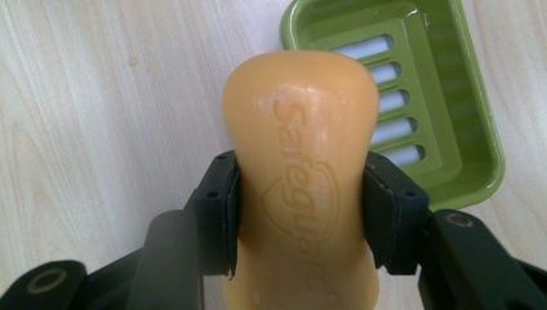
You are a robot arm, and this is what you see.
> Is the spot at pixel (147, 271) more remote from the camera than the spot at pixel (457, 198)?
Nope
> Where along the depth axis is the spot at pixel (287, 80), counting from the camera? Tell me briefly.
Somewhere near 0.075 m.
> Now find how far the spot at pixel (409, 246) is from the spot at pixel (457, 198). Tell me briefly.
Roughly 0.096 m in a straight line.
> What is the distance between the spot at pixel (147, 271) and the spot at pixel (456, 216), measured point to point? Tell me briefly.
Roughly 0.070 m in a straight line.
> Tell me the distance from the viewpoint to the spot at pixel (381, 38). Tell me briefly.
Around 0.169 m.
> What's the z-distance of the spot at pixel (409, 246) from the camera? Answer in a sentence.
It's roughly 0.072 m from the lens.
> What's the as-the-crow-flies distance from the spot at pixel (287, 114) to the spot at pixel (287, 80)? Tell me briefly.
0.009 m
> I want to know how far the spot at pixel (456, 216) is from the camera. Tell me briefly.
Approximately 0.067 m.
